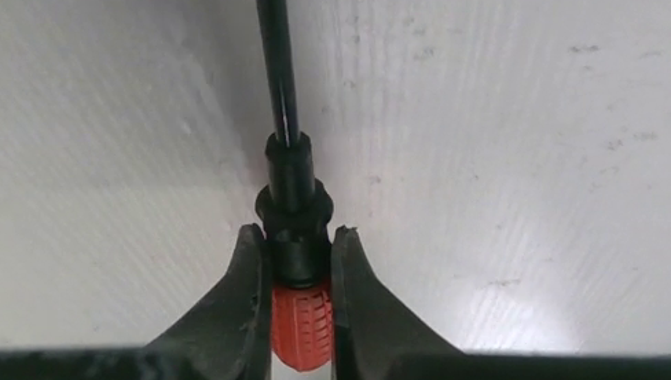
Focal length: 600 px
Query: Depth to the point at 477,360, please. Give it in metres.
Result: Maybe 0.034 m.
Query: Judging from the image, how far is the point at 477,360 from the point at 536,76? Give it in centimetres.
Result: ~11.9 cm
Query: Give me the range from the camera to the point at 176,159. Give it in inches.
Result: Its depth is about 5.7 in.
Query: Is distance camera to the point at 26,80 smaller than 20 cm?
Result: yes
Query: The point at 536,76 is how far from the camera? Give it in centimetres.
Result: About 14.1 cm from the camera.
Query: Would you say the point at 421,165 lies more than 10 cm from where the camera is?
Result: yes
